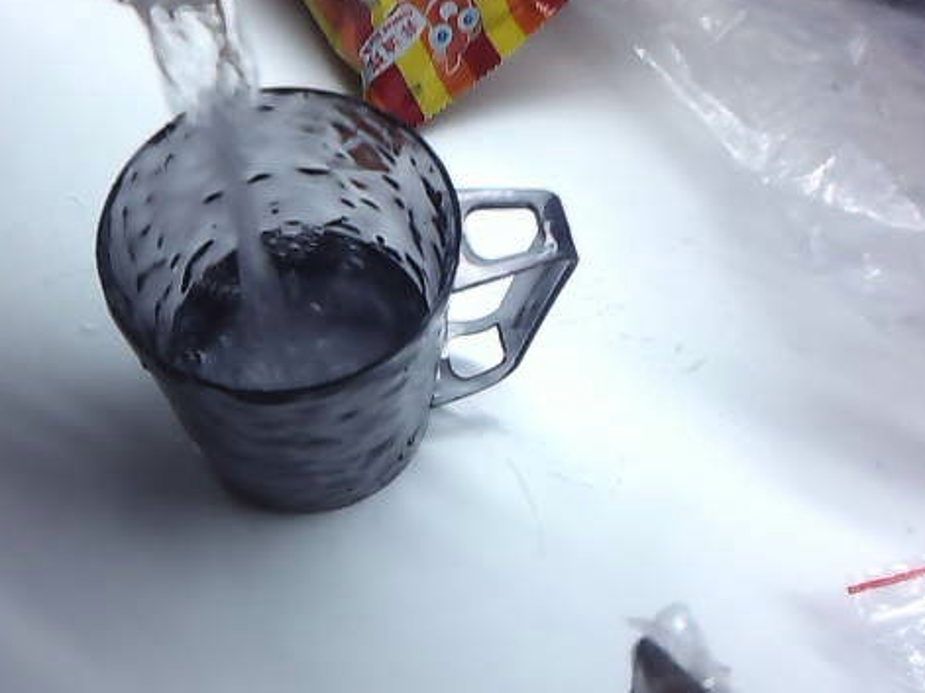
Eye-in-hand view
**Question:** How far ahead of the fingertips, along the gripper's axis, is the cup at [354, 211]? Tell me briefly.
**Answer:** 0.153m or so.

**Question:** Work out how far left or right the cup is from the claw. Tell me briefly.
**Answer:** It's 0.002m right.

**Question:** Tell me the gap between the fingertips and the handle. Tell me briefly.
**Answer:** Around 0.140m to the handle.

